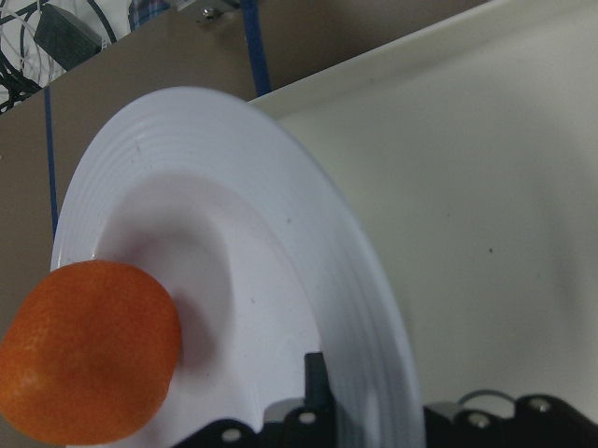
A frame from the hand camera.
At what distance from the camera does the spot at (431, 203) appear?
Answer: 194 millimetres from the camera.
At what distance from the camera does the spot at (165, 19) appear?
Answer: 296 millimetres from the camera.
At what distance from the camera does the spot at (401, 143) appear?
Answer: 202 millimetres from the camera.
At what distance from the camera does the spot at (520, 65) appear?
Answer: 174 millimetres from the camera.
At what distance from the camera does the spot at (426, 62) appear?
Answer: 195 millimetres from the camera.
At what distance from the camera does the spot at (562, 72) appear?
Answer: 166 millimetres from the camera.
